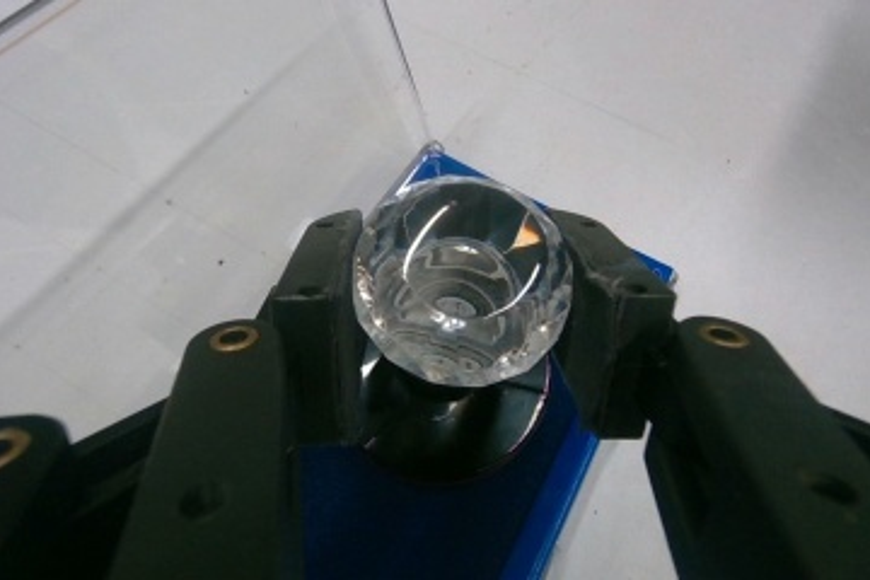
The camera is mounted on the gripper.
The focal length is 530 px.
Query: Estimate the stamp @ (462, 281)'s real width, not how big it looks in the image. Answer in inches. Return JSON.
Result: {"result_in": 1.4}
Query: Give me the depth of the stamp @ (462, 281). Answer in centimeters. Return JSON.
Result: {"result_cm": 8.4}
